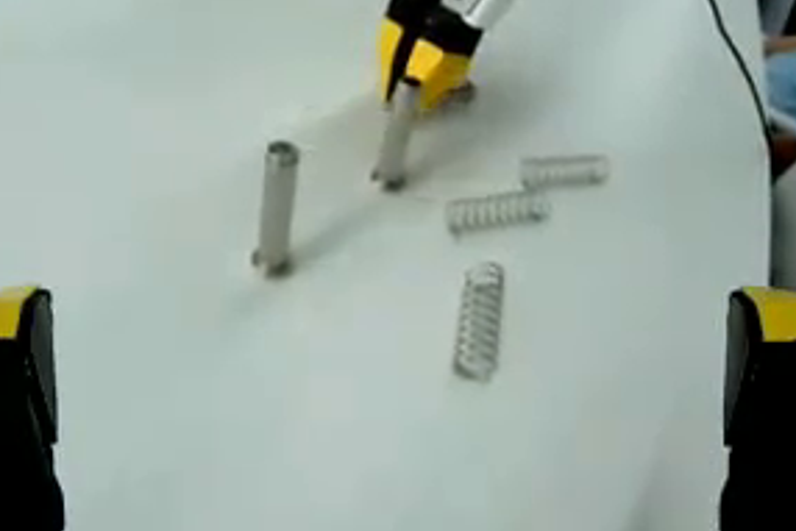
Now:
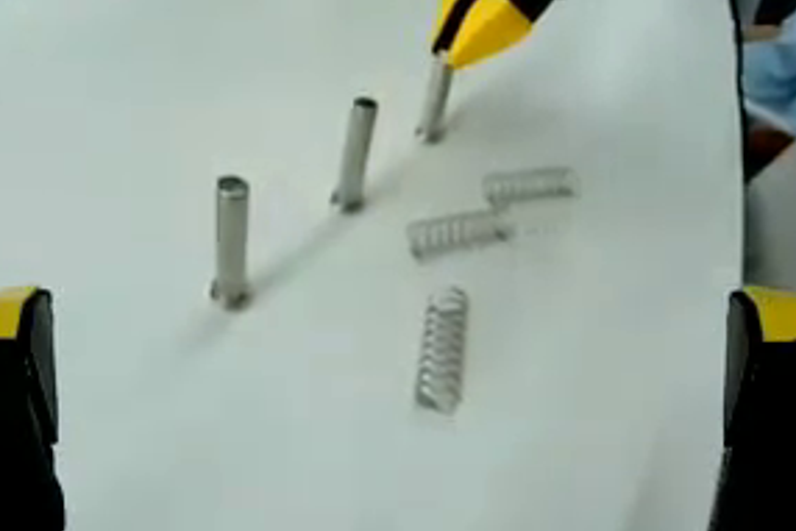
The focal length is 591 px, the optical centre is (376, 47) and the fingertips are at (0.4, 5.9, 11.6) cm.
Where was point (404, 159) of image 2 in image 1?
[444, 141]
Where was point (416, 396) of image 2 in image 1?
[452, 367]
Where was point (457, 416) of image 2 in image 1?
[492, 387]
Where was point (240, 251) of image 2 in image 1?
[285, 219]
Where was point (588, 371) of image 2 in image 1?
[619, 348]
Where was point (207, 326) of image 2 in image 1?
[246, 295]
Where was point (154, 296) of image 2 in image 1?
[191, 266]
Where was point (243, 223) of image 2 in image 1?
[290, 191]
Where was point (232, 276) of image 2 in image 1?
[275, 245]
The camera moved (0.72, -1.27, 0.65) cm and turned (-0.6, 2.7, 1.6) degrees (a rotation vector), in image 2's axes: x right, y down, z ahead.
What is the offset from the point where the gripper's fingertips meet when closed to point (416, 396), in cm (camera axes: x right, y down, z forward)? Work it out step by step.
In image 1: (452, 367)
Lens distortion: too large to triangulate
Depth ≈ 18.7 cm
Right of the camera ≈ 1.4 cm
Down from the camera ≈ 12.7 cm
Offset = (right, down, depth) - fingertips = (1.4, 12.7, 18.7) - (0.4, 5.9, 11.6) = (1.0, 6.8, 7.1) cm
Between the fingers? no
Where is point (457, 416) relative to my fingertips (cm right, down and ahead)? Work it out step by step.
In image 1: (492, 387)
Lens distortion: too large to triangulate
Depth ≈ 18.0 cm
Right of the camera ≈ 2.9 cm
Down from the camera ≈ 13.3 cm
Offset = (right, down, depth) - fingertips = (2.9, 13.3, 18.0) - (0.4, 5.9, 11.6) = (2.5, 7.4, 6.4) cm
Between the fingers? no
